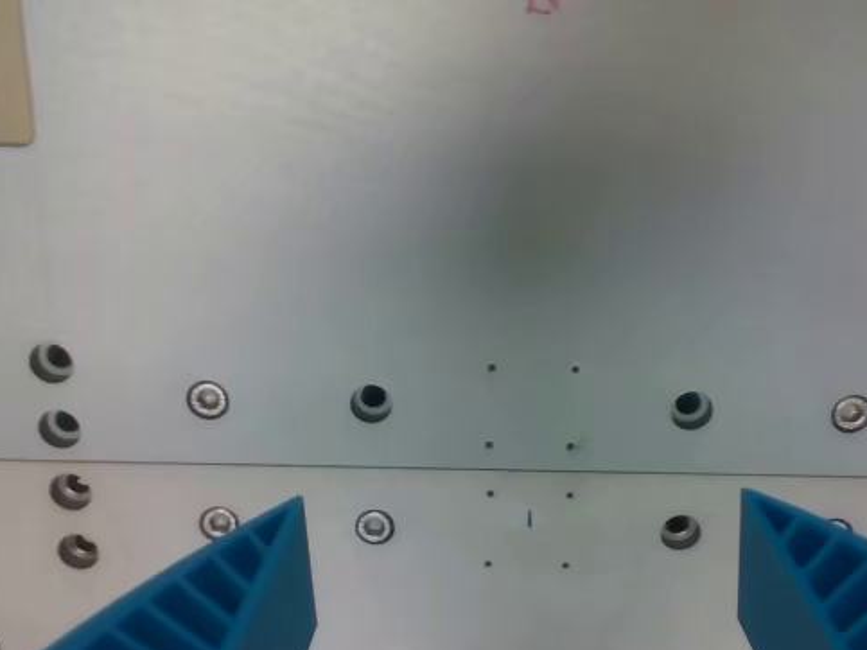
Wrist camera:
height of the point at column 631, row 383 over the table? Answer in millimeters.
0mm
